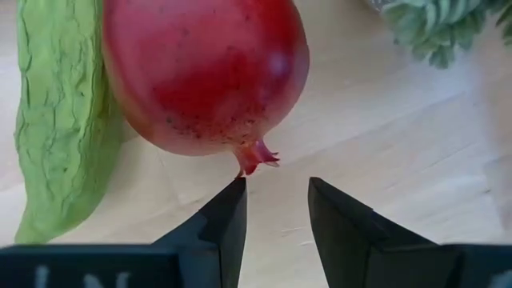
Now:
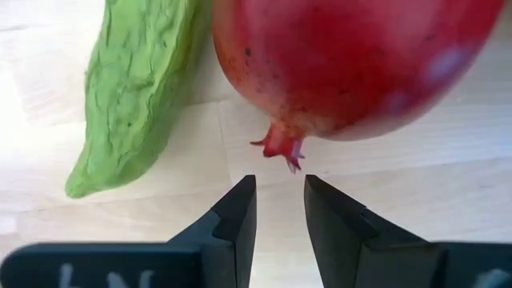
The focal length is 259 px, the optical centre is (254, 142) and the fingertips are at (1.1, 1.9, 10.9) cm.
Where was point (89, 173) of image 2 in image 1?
[35, 223]
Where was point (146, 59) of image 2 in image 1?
[68, 110]
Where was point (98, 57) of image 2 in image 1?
[23, 118]
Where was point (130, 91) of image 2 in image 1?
[59, 140]
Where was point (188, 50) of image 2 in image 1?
[105, 95]
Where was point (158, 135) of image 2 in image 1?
[96, 173]
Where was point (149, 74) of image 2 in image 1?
[74, 122]
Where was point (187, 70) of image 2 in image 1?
[110, 111]
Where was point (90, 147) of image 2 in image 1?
[32, 200]
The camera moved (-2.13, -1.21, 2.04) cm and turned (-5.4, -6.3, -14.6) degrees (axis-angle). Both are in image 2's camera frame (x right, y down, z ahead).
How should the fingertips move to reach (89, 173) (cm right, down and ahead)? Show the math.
Match in image 1: (35, 223)
Lens distortion: small
With the camera's turn undone = (35, 223) rotated by (5.4, 6.3, 14.6) degrees = (73, 143)
Disparity in y = 143 - 173 = -30 px
Pixels from centre = 143 - 142 = 1 px
Depth = (focal length · move down - pixels from centre · move ahead) / disparity = (259 · (-1.21) - 1 · 2.04) / (-30) = (-313.39 - 2.04) / (-30) = -315.43 / (-30) = 10.5 cm
Right of the camera = (x - centre x) · depth / focal length = (89 - 254) · 10.5 / 259 = -6.7 cm
Down from the camera = (y - centre y) · depth / focal length = (173 - 142) · 10.5 / 259 = 1.3 cm
From the fingertips = (right, down, depth) - fingertips = (-6.7, 1.3, 10.5) - (1.1, 1.9, 10.9) = (-7.8, -0.6, -0.4) cm
Between the fingers? no
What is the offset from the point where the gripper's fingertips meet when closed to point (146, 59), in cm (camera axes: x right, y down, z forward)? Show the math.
Match in image 1: (68, 110)
Lens distortion: small
With the camera's turn undone = (68, 110) rotated by (5.4, 6.3, 14.6) degrees = (120, 47)
Disparity in x = 120 - 146 = -26 px
Pixels from centre = 120 - 254 = -134 px
Depth = (focal length · move right - pixels from centre · move ahead) / disparity = (259 · (-2.13) - (-134) · 2.04) / (-26) = (-551.67 - (-273.36)) / (-26) = -278.31 / (-26) = 10.7 cm
Right of the camera = (x - centre x) · depth / focal length = (146 - 254) · 10.7 / 259 = -4.5 cm
Down from the camera = (y - centre y) · depth / focal length = (59 - 142) · 10.7 / 259 = -3.4 cm
From the fingertips = (right, down, depth) - fingertips = (-4.5, -3.4, 10.7) - (1.1, 1.9, 10.9) = (-5.6, -5.3, -0.2) cm
Between the fingers? no
